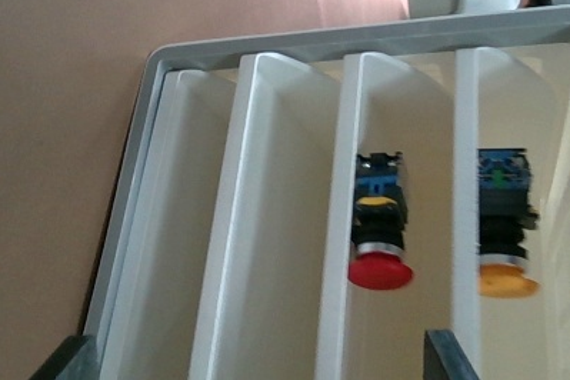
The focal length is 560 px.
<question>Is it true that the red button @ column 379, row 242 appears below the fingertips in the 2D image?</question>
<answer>No.</answer>
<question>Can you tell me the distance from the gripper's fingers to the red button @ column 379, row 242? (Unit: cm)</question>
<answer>15.9 cm.</answer>
